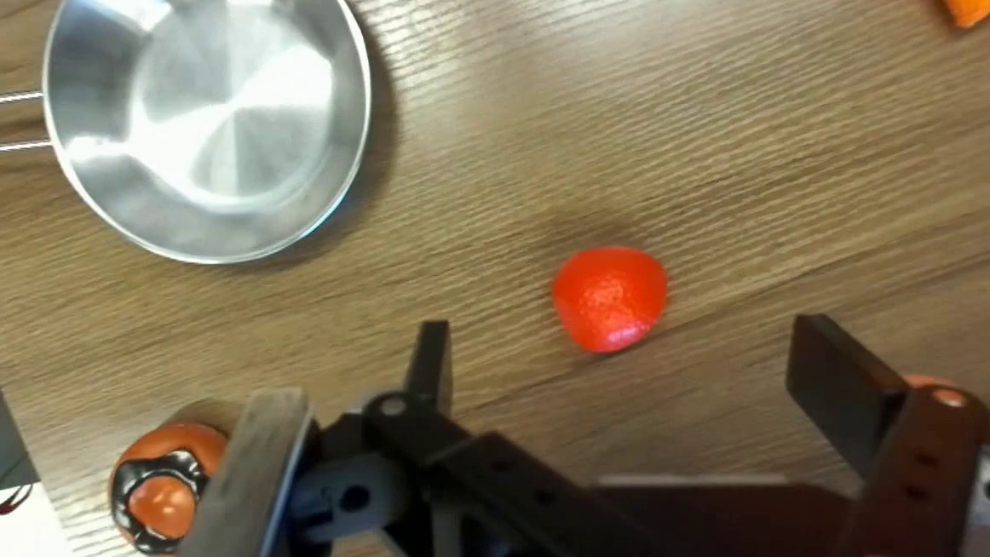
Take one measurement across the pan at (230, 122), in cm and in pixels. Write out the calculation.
Actual size ≈ 13.9 cm
Edge pixels: (44, 115), (369, 115)
Size in the image = 369 - 44 = 325 px
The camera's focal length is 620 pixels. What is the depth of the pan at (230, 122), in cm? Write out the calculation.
Distance = focal length · actual size / size in the image = 620 · 13.9 / 325 = 26.5 cm
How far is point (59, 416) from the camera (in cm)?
30.7
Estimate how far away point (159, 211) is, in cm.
28.0
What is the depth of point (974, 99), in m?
0.266
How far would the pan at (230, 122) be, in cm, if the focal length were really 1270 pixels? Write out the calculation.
Distance = focal length · actual size / size in the image = 1270 · 13.9 / 325 = 54.3 cm
